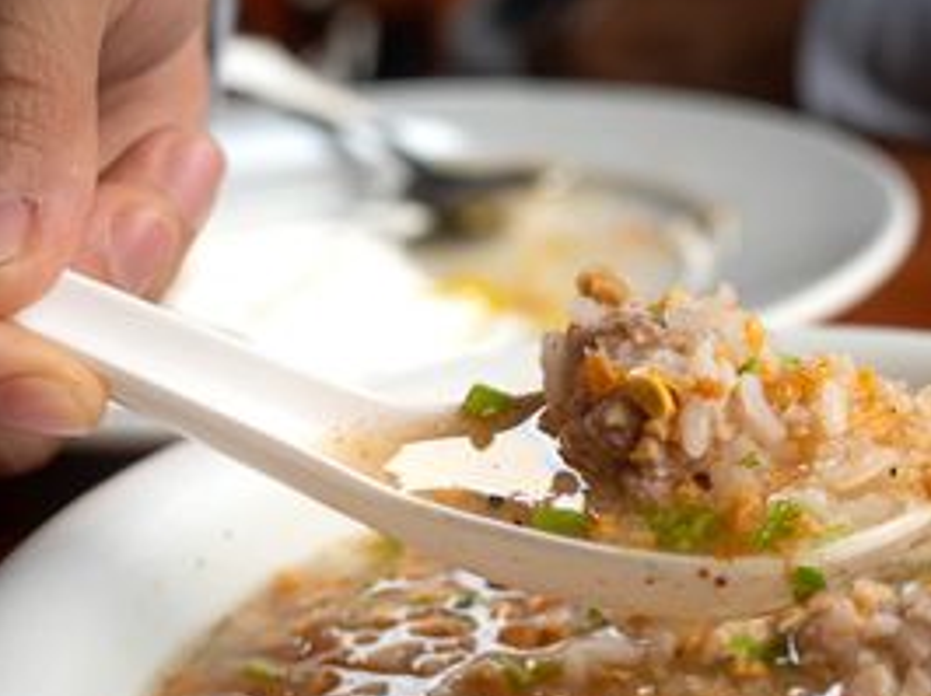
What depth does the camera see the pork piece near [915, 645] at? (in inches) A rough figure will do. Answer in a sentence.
The pork piece near [915, 645] sits 12 inches from the camera.
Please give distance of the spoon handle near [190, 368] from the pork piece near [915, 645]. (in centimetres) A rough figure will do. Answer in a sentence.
In the real scene, the spoon handle near [190, 368] and the pork piece near [915, 645] are separated by 8 centimetres, point to point.
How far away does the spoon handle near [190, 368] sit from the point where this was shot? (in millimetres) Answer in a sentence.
Measured from the camera, the spoon handle near [190, 368] is 308 millimetres away.
